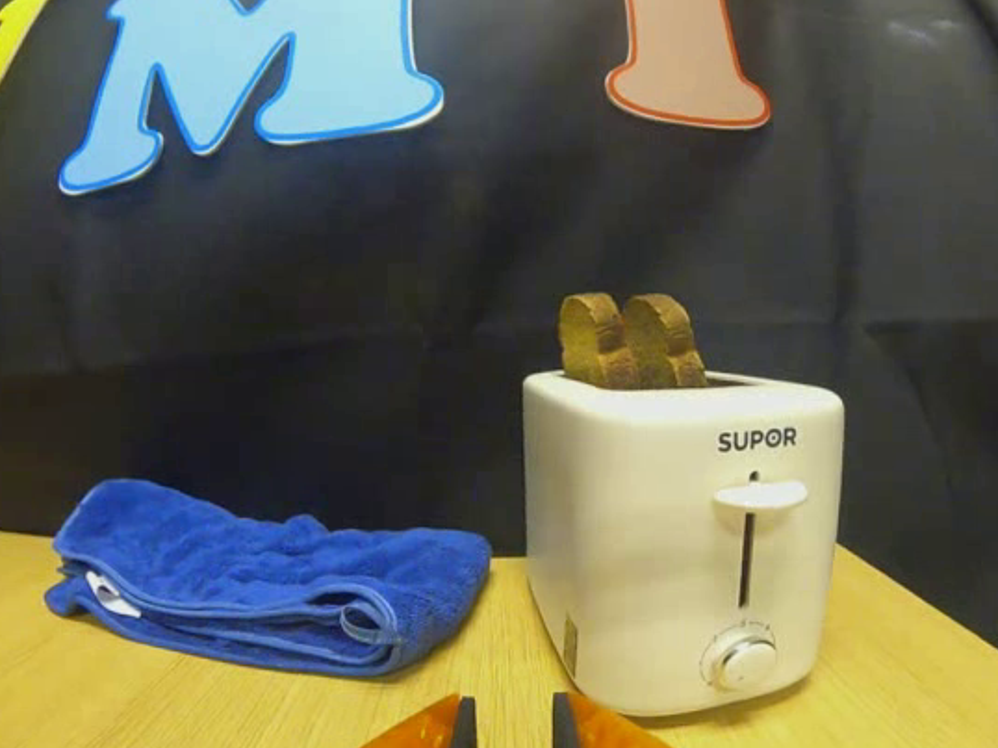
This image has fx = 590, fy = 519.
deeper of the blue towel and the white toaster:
The blue towel
